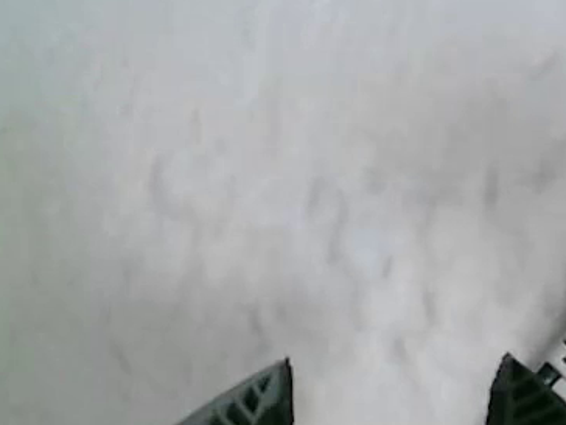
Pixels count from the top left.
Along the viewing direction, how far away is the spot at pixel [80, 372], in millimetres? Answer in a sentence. From the lens, the spot at pixel [80, 372] is about 191 millimetres away.
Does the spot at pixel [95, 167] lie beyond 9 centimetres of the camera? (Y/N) Y.
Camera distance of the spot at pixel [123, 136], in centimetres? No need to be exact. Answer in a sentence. From the viewpoint of this photo, the spot at pixel [123, 136] is 21 centimetres away.
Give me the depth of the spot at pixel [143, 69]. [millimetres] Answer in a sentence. The spot at pixel [143, 69] has a depth from the camera of 221 millimetres.
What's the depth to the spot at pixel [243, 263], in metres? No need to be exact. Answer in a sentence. The distance between the lens and the spot at pixel [243, 263] is 0.20 metres.
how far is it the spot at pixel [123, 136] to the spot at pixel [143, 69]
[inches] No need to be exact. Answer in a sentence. From the spot at pixel [123, 136] to the spot at pixel [143, 69] it is 1 inch.
